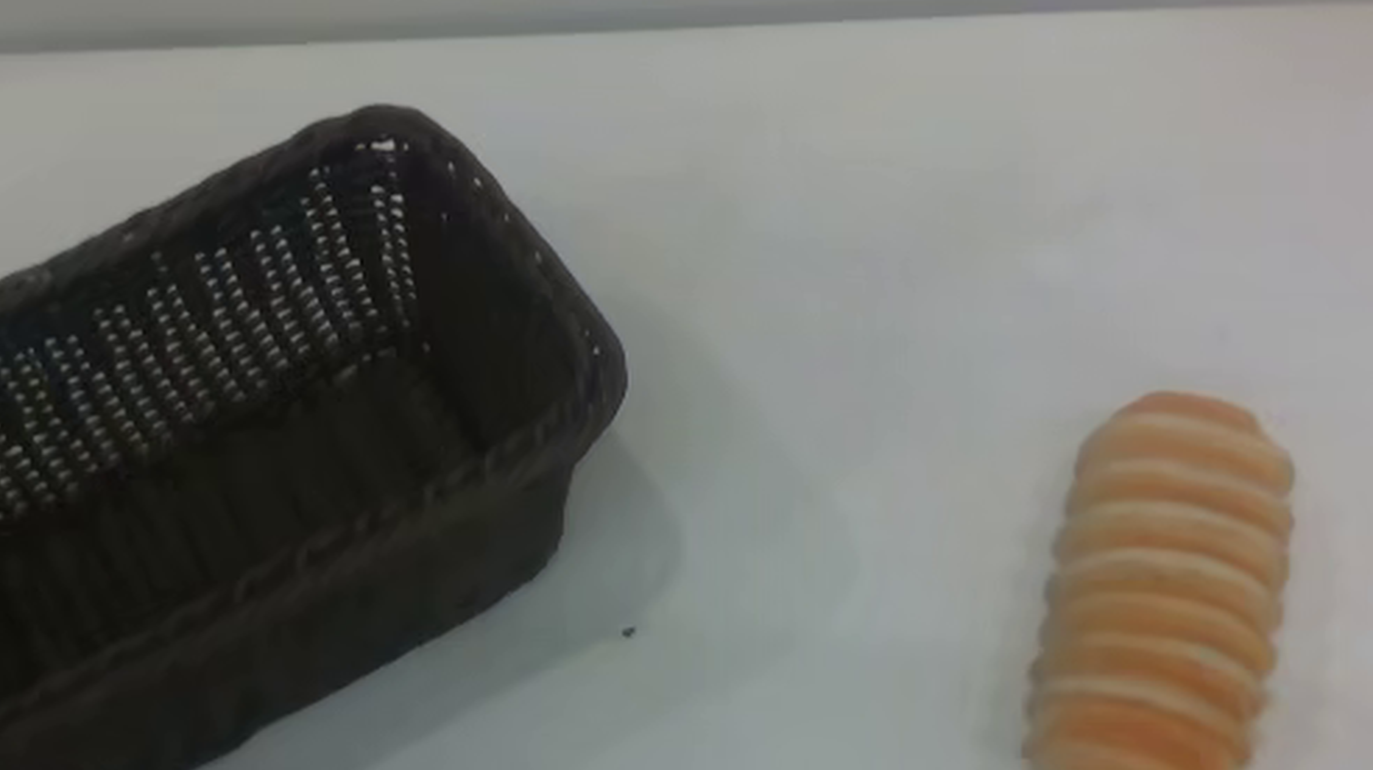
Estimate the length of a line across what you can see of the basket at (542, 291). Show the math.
Actual size: about 17.7 cm
Edge pixels: (12, 276), (199, 767)
Size in pixels = sqrt((199 - 12)^2 + (767 - 276)^2) = 525 px
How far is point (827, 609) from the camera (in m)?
0.561
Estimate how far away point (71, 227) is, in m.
0.784
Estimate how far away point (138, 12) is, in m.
0.829
